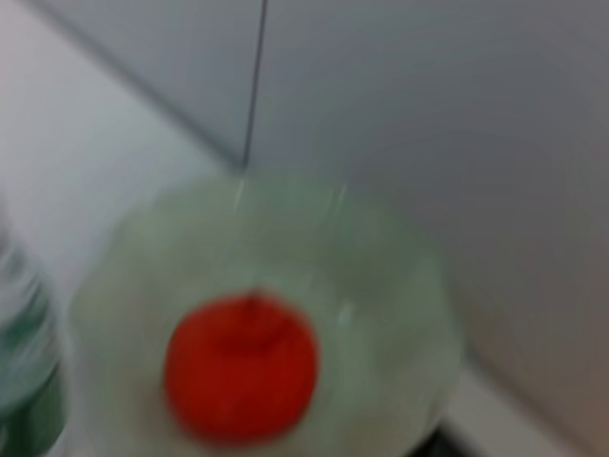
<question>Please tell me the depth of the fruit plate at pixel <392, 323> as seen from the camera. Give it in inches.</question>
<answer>That's 17.6 in.</answer>
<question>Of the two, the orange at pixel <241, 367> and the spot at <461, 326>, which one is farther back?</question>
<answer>The spot at <461, 326>.</answer>
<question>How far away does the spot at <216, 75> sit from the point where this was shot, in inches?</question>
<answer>20.9 in, roughly.</answer>
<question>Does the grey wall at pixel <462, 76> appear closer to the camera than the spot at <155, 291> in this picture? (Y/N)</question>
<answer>Y</answer>
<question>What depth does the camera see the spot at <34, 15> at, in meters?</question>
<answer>That's 0.666 m.</answer>
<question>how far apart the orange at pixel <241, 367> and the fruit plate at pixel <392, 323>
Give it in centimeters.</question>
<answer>I get 11.1 cm.</answer>
